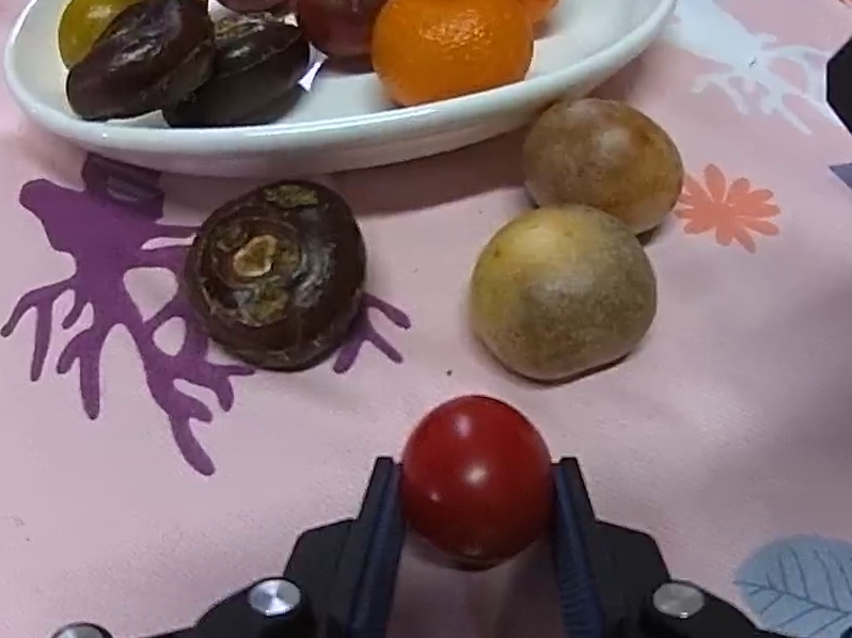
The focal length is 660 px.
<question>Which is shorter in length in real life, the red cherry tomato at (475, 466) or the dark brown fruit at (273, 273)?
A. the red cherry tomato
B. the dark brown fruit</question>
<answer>A.</answer>
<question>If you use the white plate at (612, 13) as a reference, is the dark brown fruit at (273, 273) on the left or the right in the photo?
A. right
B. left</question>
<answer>B.</answer>
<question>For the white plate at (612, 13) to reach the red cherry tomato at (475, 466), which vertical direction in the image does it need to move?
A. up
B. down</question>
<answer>B.</answer>
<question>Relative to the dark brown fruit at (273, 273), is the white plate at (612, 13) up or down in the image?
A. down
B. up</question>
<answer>B.</answer>
